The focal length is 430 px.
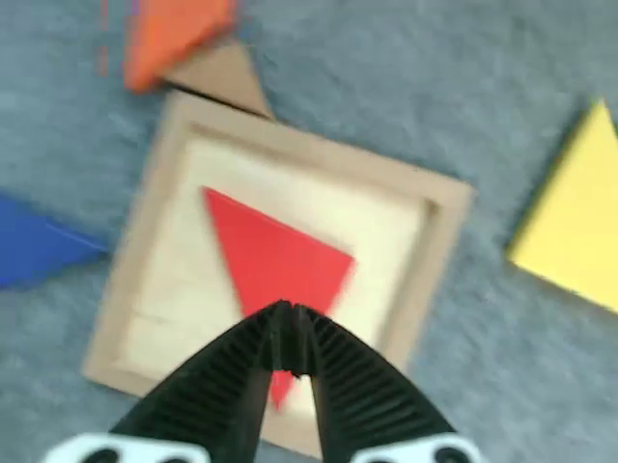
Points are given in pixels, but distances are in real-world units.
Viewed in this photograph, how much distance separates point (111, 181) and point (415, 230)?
0.413ft

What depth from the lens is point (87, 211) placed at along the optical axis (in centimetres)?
18.2

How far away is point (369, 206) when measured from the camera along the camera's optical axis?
0.171 m

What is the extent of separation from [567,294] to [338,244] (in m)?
0.092

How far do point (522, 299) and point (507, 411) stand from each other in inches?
1.79

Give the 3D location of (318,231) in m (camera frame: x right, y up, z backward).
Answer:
(-0.001, 0.000, -0.173)

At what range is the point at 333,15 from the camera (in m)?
0.172

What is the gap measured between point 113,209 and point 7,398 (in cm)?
9.7

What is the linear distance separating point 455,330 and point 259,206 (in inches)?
3.64

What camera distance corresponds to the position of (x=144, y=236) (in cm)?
17.3

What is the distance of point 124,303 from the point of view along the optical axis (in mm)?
174

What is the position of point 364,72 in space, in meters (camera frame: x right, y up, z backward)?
(0.017, 0.063, -0.172)

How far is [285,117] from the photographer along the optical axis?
0.573ft

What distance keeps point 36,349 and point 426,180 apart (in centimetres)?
17.7

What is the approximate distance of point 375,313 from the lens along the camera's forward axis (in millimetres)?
174

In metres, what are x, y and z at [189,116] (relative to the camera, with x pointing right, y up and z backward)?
(-0.051, 0.045, -0.171)

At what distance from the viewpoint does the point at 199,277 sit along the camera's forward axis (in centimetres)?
17.3

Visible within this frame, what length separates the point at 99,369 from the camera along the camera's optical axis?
0.577ft
